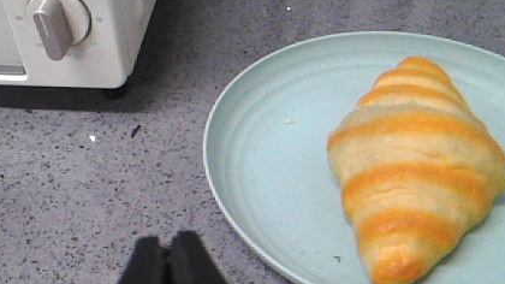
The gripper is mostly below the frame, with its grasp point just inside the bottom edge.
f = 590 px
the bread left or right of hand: right
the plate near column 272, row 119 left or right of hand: right
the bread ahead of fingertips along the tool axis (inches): 5.6
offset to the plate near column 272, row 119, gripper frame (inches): 2.5 to the right / 2.2 down / 9.3 forward
